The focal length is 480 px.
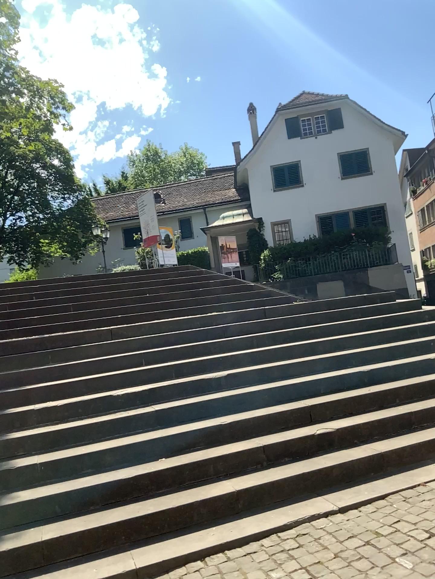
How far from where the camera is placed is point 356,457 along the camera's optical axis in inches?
144

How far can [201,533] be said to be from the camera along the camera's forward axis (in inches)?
114

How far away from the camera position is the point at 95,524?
2.96 meters

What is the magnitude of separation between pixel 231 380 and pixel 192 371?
0.43 meters

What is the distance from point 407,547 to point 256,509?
97 cm

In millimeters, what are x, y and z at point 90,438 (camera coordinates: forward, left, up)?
(3791, 1002, -1187)

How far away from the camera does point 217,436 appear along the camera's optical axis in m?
3.86

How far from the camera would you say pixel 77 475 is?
11.1 ft

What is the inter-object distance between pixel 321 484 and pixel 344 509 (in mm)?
344

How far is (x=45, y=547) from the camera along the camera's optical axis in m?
2.79

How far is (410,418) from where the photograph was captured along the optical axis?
4.22m

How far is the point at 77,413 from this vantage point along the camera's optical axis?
163 inches

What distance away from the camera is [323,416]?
4172 millimetres

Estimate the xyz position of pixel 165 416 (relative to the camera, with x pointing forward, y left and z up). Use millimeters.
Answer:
(4121, 452, -1097)

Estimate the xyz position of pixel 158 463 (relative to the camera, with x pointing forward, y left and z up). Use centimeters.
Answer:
(351, 43, -128)
